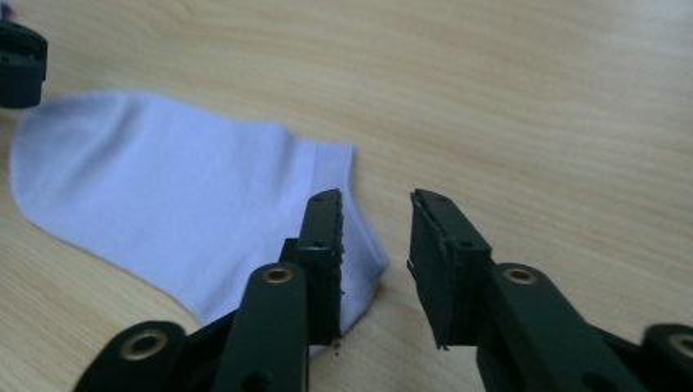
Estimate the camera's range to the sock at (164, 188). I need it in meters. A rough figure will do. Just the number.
0.15
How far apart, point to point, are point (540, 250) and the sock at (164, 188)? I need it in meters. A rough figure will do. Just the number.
0.16
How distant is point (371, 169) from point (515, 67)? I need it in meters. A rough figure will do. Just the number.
0.10
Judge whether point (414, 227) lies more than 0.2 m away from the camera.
no
